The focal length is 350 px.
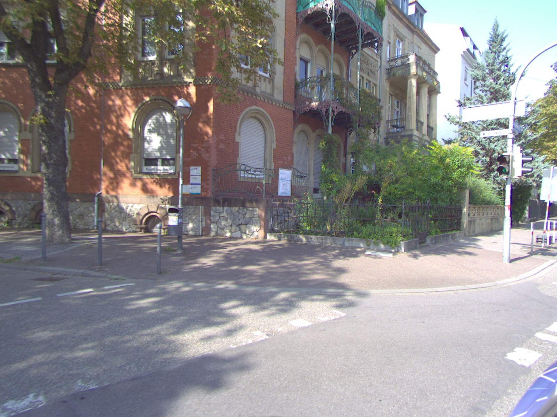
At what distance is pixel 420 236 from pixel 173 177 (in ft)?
27.8

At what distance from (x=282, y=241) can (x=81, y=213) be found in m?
7.90

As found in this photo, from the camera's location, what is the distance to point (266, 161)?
14064 millimetres

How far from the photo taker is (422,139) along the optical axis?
2154cm

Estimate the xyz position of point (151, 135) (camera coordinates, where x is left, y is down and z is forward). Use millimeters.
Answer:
(4658, -2584, 12556)

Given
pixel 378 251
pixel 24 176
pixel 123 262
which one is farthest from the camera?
pixel 24 176

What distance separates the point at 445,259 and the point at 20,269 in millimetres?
9699

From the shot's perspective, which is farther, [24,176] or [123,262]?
[24,176]

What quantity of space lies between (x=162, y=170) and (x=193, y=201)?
69.6 inches

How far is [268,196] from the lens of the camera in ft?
40.7

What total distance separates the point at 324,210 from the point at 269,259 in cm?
421

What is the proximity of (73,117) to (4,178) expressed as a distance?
11.7 feet

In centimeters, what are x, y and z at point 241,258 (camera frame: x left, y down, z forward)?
(88, 113, 805)

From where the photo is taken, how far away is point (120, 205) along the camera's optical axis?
12481 mm

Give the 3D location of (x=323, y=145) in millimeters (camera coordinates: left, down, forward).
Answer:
(-1829, -2471, 13963)

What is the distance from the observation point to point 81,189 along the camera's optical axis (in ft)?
42.7

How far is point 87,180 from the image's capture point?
510 inches

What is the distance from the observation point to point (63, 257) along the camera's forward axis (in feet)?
25.4

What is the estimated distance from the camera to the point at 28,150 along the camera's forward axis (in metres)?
13.1

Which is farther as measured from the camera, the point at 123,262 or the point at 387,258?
the point at 387,258

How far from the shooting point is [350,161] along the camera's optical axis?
62.2ft

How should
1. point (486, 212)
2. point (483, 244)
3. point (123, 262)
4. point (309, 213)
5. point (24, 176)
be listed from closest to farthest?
point (123, 262) → point (309, 213) → point (483, 244) → point (24, 176) → point (486, 212)

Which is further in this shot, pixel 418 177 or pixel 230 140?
pixel 418 177
